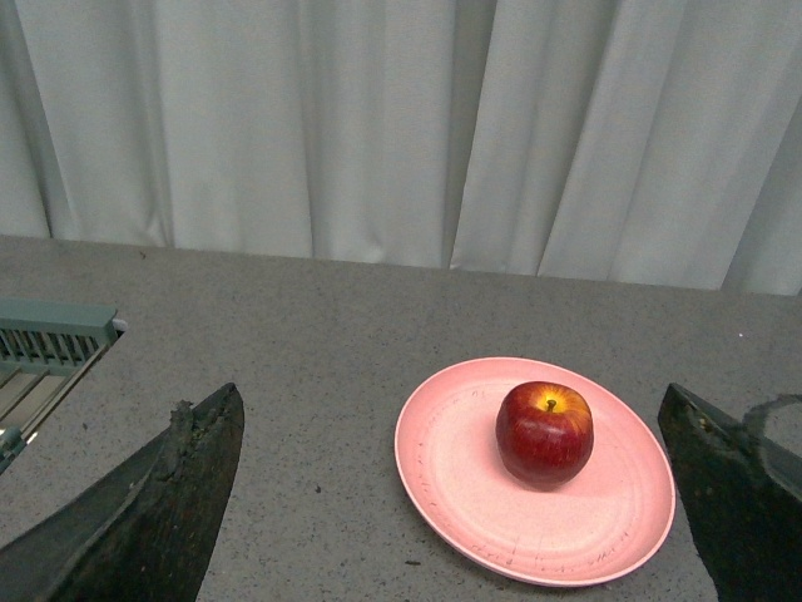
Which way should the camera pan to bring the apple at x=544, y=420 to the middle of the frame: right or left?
right
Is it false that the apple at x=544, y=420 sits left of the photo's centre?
yes
